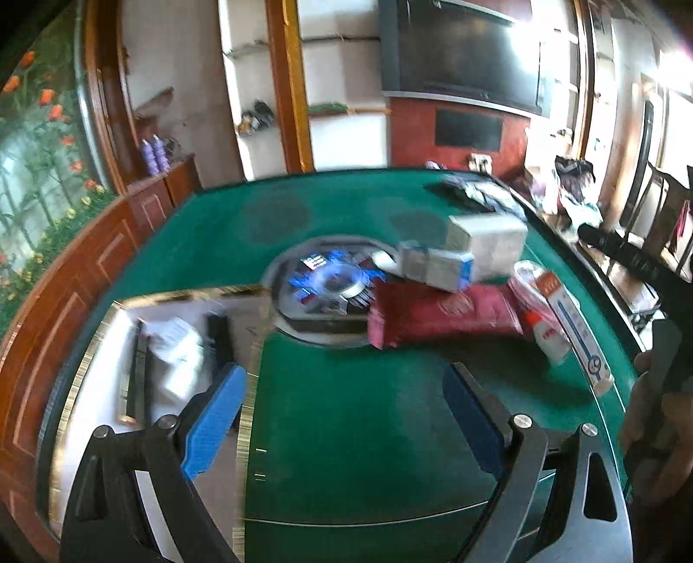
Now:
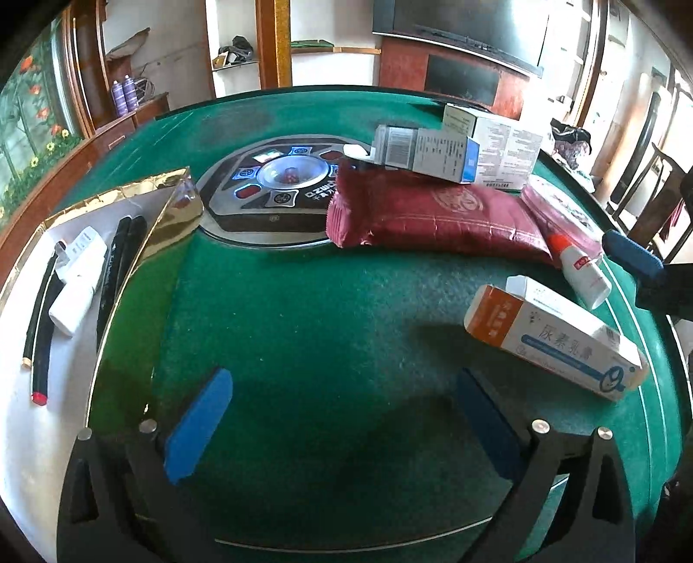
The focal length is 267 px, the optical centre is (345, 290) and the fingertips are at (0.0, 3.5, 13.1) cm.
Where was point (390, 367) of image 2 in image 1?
[417, 430]
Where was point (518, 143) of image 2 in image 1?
[505, 243]
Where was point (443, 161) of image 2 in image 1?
[446, 276]
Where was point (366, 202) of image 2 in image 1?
[393, 314]
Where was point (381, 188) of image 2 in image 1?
[403, 302]
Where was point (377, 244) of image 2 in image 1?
[402, 345]
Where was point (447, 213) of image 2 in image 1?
[448, 318]
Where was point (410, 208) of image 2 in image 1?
[423, 317]
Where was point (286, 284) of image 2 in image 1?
[345, 376]
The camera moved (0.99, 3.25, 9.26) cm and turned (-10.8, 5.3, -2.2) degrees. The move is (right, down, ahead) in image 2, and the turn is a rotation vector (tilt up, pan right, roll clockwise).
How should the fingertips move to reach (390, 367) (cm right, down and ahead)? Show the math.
Same point in image 1: (417, 430)
Lens distortion: too large to triangulate
Depth: about 11.9 cm
Right of the camera: about 2.1 cm
Down from the camera: about 3.6 cm
From the fingertips = (right, down, depth) - fingertips = (2.1, 3.6, 11.9) - (0.0, 3.5, 13.1) = (2.1, 0.1, -1.2) cm
Between the fingers? maybe
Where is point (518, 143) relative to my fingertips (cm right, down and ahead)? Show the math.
Same point in image 1: (505, 243)
Lens distortion: too large to triangulate
Depth: about 17.4 cm
Right of the camera: about 15.5 cm
Down from the camera: about -13.2 cm
From the fingertips = (right, down, depth) - fingertips = (15.5, -13.2, 17.4) - (0.0, 3.5, 13.1) = (15.5, -16.7, 4.3) cm
Between the fingers? no
